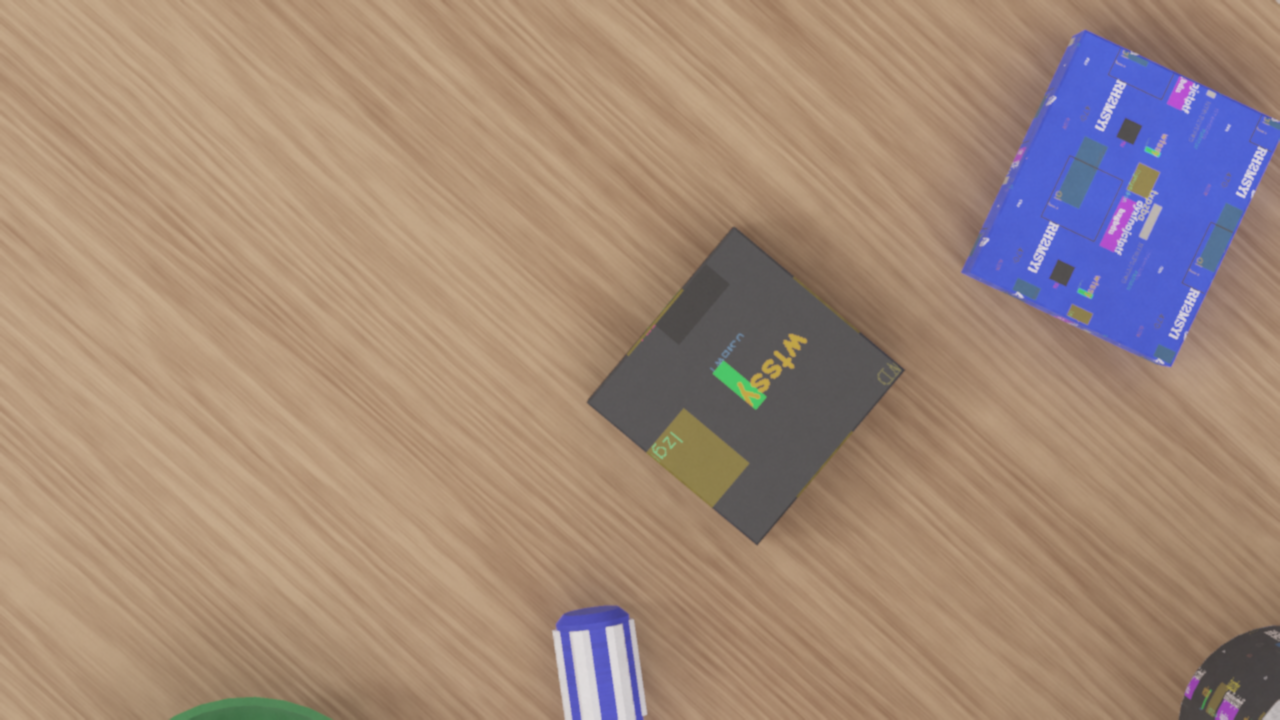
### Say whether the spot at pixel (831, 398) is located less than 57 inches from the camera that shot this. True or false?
True

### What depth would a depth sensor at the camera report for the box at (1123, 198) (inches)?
36.2 inches

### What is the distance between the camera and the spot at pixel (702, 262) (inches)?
37.3 inches

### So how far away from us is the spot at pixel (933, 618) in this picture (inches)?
37.5 inches

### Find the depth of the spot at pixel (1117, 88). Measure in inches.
36.2 inches

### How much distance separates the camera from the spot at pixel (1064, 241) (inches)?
36.2 inches

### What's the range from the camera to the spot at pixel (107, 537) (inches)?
37.5 inches

